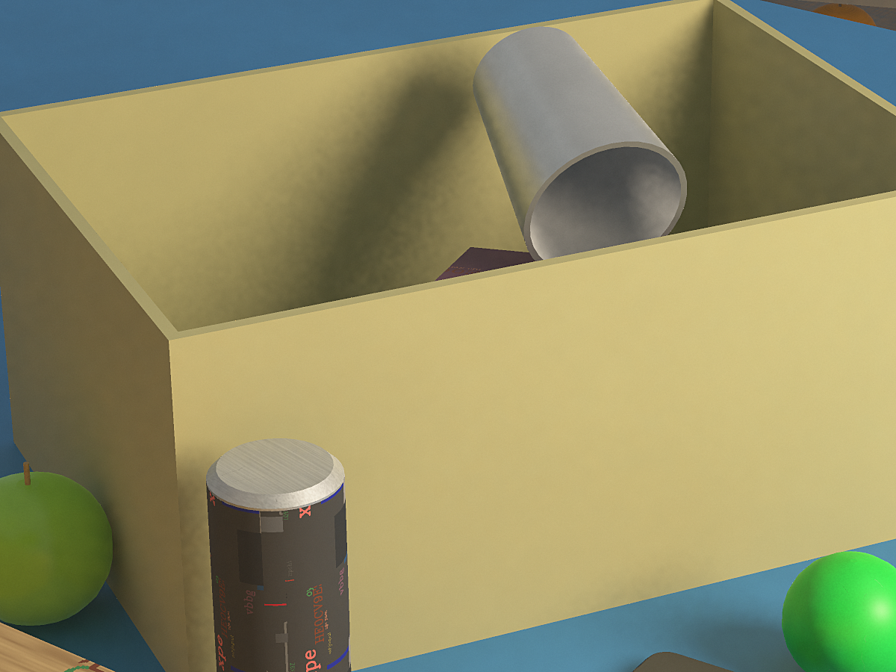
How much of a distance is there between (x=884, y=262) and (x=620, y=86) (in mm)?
254

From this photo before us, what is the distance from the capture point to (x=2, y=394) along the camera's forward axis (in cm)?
151.1

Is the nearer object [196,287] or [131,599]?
[131,599]

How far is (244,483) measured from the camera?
114.7cm

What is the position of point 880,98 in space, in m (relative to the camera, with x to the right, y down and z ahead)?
(0.199, -0.109, 1.393)

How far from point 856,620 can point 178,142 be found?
0.412 meters

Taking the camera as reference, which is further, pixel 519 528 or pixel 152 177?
pixel 152 177

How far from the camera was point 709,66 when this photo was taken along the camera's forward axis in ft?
5.033

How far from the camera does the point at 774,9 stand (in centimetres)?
199.7

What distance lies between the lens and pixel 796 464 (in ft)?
4.359

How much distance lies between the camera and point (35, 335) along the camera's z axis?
138.2 centimetres

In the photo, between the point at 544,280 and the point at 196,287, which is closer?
the point at 544,280

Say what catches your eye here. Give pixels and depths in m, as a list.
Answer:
- cup [565,125]: 1.354 m

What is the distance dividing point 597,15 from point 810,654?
0.397 metres

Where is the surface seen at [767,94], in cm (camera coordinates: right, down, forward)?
(15.7, -11.8, 148.4)

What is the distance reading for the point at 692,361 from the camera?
4.210ft

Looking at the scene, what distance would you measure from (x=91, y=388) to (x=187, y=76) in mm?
626

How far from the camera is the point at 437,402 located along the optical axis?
123.9 centimetres
